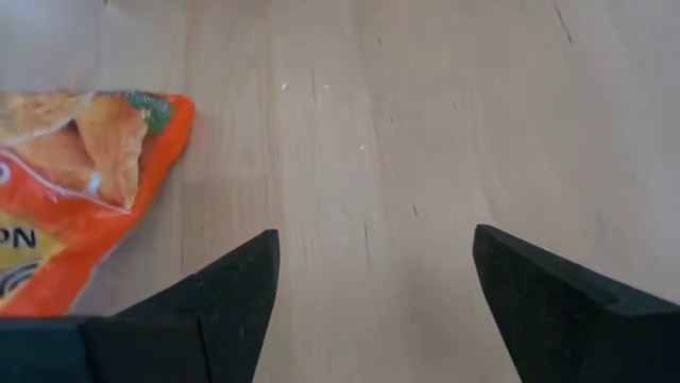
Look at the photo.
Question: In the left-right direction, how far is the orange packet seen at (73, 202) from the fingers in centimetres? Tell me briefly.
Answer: Best guess: 11.0 centimeters left.

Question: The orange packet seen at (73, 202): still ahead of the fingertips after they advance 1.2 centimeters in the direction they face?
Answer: Yep

